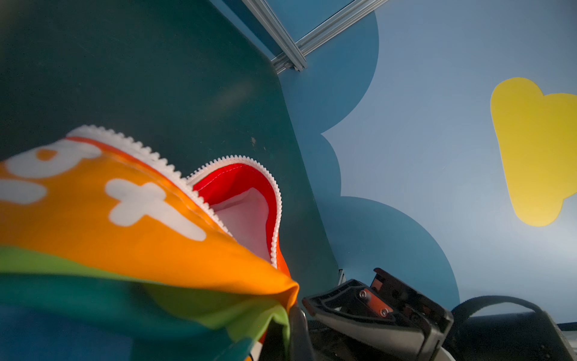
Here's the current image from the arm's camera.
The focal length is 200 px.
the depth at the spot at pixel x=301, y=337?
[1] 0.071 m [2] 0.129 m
[1] 0.071 m
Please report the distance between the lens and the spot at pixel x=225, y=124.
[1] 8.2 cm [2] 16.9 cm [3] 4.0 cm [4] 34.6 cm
[4] 34.6 cm
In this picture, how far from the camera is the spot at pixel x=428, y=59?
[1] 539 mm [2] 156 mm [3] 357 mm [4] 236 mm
[1] 539 mm
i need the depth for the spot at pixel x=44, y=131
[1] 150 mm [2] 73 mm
[1] 150 mm
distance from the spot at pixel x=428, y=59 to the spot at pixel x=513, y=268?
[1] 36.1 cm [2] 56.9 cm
[2] 56.9 cm
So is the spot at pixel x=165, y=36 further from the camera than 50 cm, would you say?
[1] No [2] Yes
[1] No
